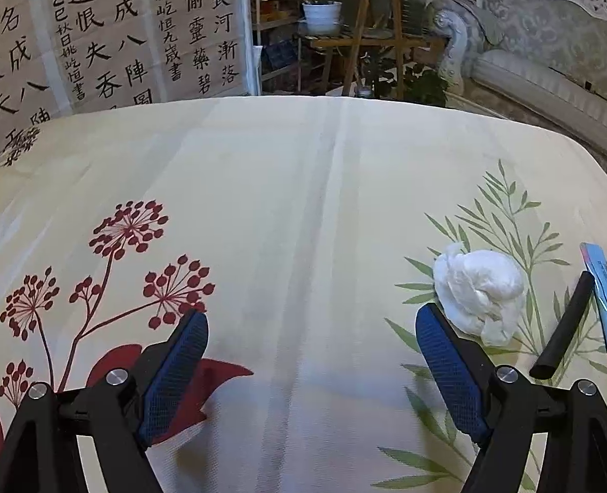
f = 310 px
Let me know the depth of point <351, 340>.
133 mm.
Point <76, 347> is how far from the camera?
124 mm.
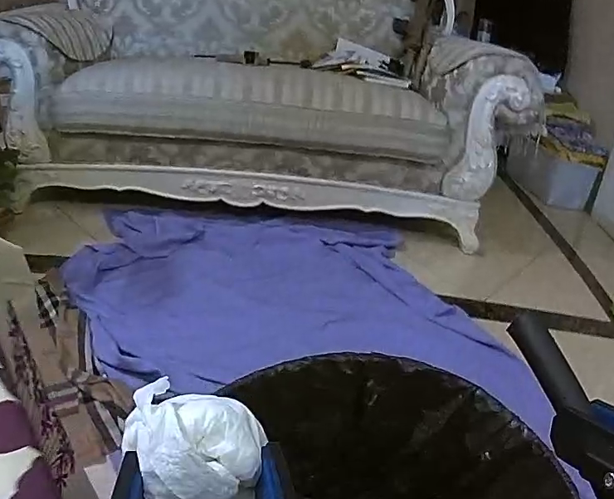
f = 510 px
Let me know the depth of point <533, 295>.
1577 mm.
Point <11, 184> is how far from the camera?
1323 mm.
